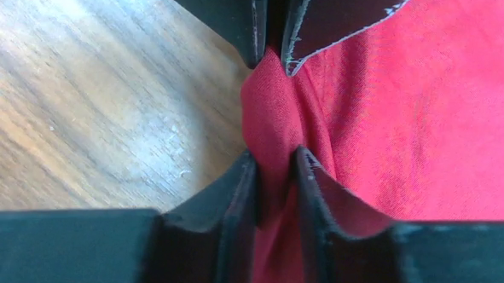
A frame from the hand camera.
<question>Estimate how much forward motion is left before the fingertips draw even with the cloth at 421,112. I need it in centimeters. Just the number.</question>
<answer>2.2</answer>
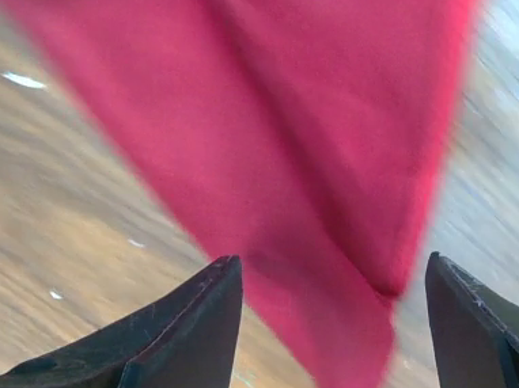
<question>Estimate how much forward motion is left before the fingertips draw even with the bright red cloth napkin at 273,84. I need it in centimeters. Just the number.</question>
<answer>5.5</answer>
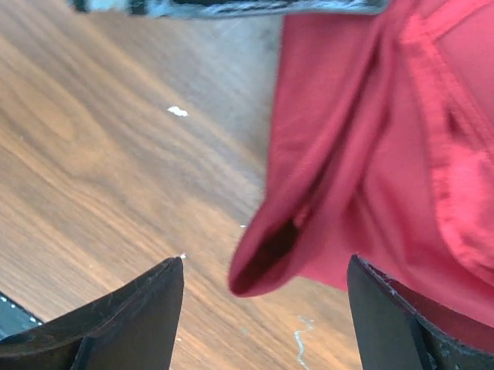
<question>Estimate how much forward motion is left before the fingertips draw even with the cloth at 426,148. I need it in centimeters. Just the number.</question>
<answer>4.8</answer>
